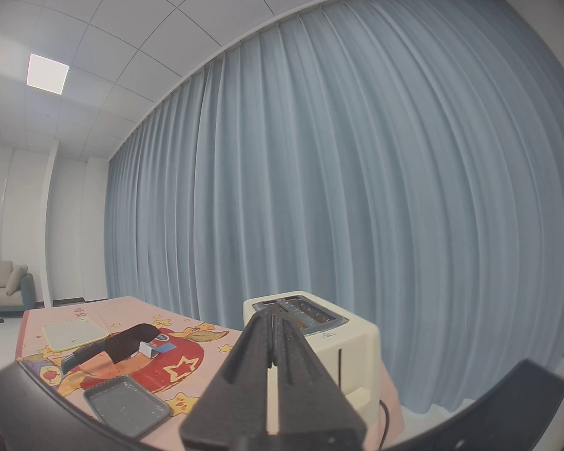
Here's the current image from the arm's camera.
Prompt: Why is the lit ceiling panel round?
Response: It isn't round; it's four-sided.

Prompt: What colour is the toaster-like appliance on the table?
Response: It is a cream or off-white colour.

Prompt: Tell me the distance from the viewpoint to point <214, 353>. (Unit: cm)
Response: 37.2 cm

Prompt: How long would a straight line from point <302, 178> to the curtain near <386, 181> be, in cm?
Response: 39.5 cm

Prompt: what is distance of the curtain near <386, 181> to the camera
(Unit: cm)
Response: 70.8 cm

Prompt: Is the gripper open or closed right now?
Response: It looks closed.

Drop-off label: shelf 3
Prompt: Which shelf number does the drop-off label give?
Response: Shelf 3

